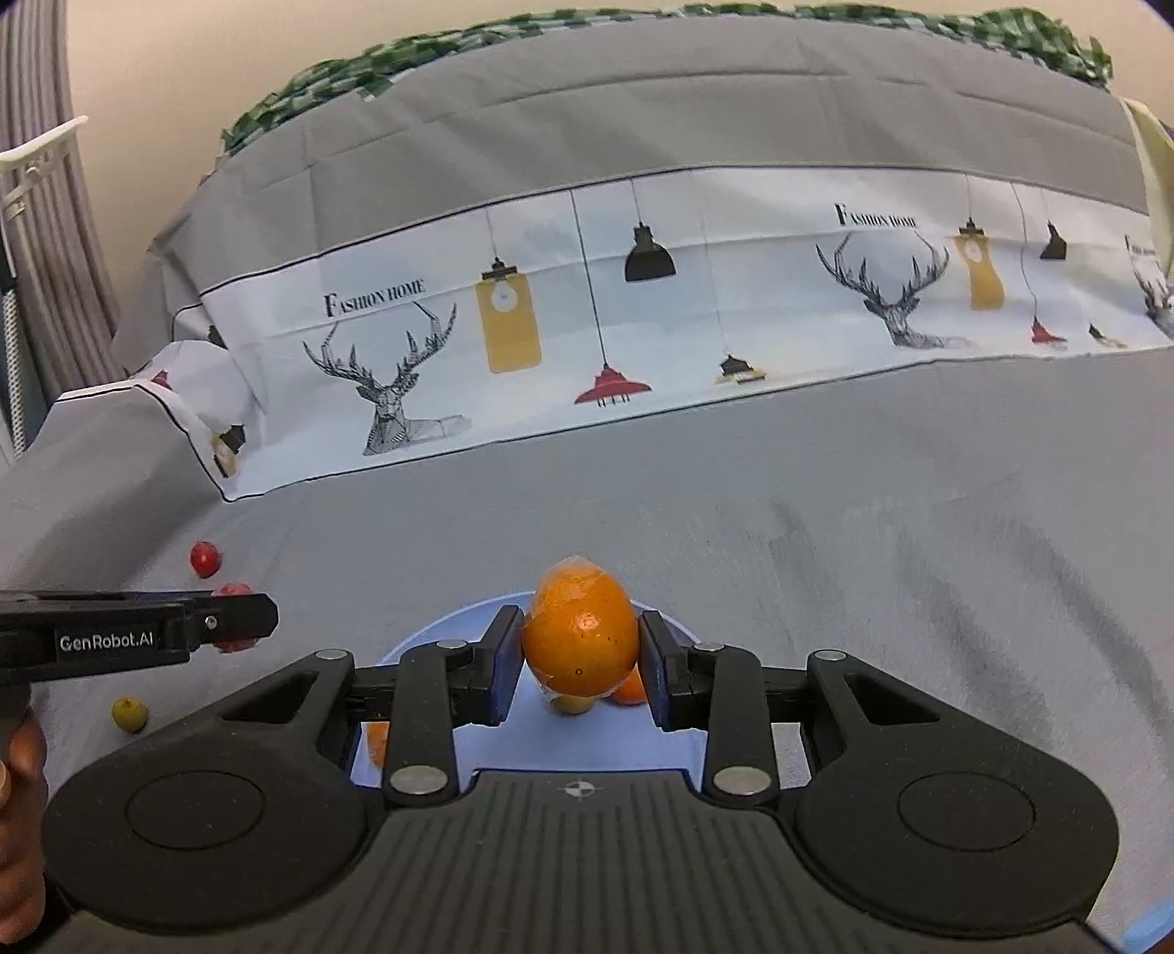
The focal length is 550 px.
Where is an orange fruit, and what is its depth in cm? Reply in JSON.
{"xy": [580, 643], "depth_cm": 13.0}
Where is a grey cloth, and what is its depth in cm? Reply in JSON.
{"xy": [972, 528], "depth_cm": 30.2}
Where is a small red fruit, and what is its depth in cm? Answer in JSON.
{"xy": [205, 558], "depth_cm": 41.7}
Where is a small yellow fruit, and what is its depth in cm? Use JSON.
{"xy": [136, 713], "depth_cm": 27.0}
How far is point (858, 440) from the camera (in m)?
0.417
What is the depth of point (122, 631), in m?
0.120
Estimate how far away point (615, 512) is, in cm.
40.4
